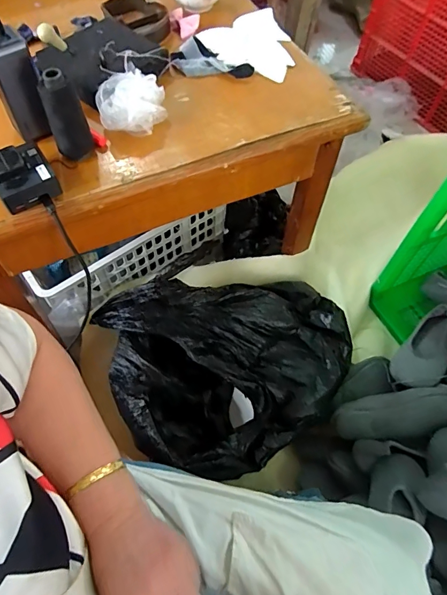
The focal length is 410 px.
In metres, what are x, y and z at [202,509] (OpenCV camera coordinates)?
(-0.025, 0.229, 0.450)

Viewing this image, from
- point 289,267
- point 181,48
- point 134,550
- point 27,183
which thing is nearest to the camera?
point 134,550

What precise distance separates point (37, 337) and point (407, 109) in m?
1.46

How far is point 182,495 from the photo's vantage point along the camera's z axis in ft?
1.50

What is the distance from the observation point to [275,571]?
43.0cm

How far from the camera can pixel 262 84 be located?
631 millimetres

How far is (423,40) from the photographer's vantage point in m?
1.33

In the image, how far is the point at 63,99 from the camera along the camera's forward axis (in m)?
0.46

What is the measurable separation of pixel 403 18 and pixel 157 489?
1653 millimetres

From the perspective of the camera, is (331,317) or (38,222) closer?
(38,222)

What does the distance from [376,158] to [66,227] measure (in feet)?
3.52

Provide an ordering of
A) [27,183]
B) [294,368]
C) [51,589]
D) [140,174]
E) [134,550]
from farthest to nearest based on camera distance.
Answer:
[294,368] > [140,174] > [27,183] > [134,550] > [51,589]

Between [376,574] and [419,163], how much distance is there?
1166 mm

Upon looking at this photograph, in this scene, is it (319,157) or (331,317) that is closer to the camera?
(319,157)

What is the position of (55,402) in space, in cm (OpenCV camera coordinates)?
(-15.9, 9.8, 37.4)

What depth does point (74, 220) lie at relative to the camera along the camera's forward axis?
512mm

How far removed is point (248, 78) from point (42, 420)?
57.1cm

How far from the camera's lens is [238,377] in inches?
28.80

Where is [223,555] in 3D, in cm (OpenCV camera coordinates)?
(-0.2, 26.8, 43.5)

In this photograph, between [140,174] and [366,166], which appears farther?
[366,166]

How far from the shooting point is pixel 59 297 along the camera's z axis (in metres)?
0.81

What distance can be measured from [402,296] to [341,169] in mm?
416

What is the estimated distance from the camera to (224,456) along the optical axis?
60.7 centimetres
